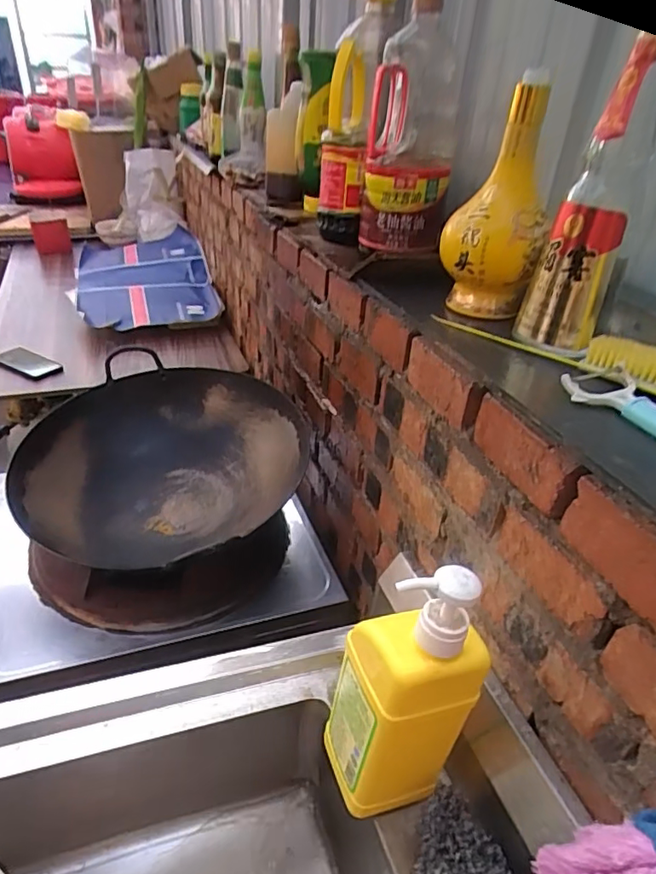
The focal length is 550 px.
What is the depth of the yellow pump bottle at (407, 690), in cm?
45.5
